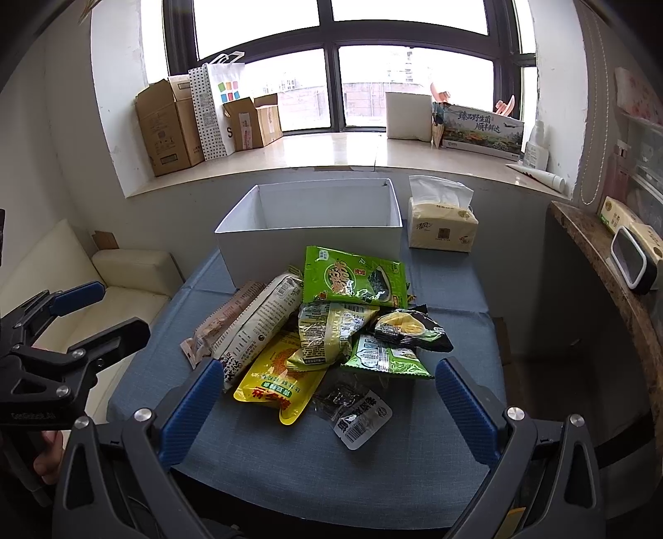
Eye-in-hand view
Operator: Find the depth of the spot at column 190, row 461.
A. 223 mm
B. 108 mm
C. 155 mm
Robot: A
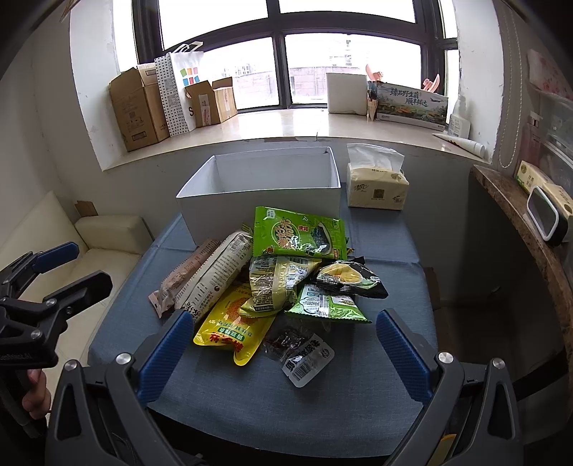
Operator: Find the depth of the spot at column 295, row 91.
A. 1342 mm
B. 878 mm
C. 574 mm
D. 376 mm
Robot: B
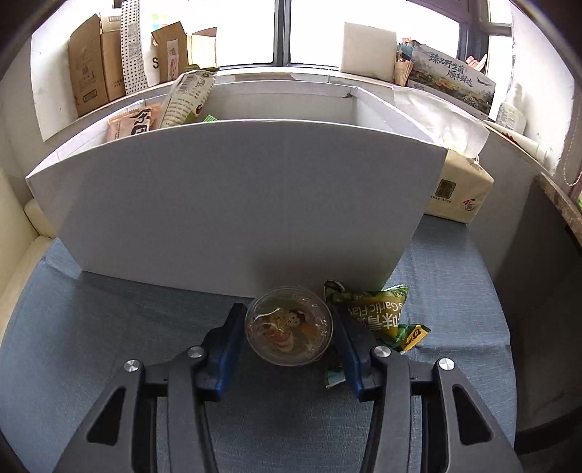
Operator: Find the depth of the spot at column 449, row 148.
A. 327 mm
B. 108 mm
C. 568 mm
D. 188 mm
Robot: D
